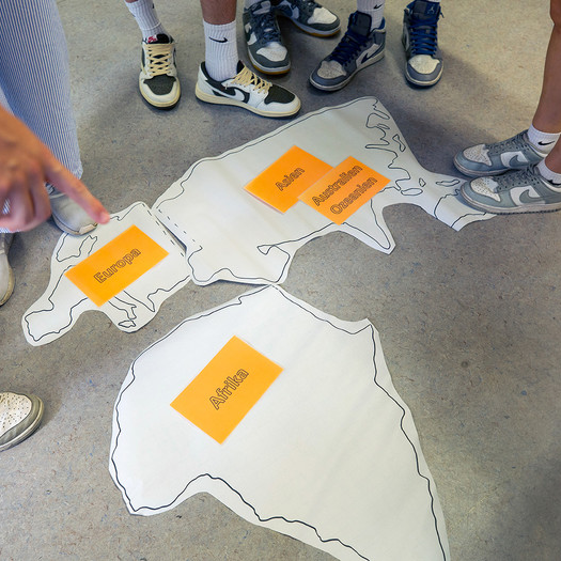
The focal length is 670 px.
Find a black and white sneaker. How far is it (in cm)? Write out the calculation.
Position in the image: (247, 93)
Edges: (198, 81), (300, 106)
Size in pixels = sqrt((300 - 198)^2 + (106 - 81)^2) = 105 px
Real size: about 27.9 cm
Distance from the camera = focal length * real size / size in pixels = 670 * 27.9 / 105 = 178.0 cm
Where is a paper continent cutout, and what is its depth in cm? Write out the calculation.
Position in the image: (289, 436)
Edges: (128, 372), (436, 494)
Size in pixels = sqrt((436 - 128)^2 + (494 - 372)^2) = 331 px
Real size: about 63.2 cm
Distance from the camera = focal length * real size / size in pixels = 670 * 63.2 / 331 = 127.9 cm
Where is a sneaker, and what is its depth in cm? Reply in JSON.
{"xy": [517, 192], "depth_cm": 157.9}
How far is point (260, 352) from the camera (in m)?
1.382
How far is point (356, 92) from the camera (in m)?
1.861
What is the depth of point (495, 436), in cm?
130.9
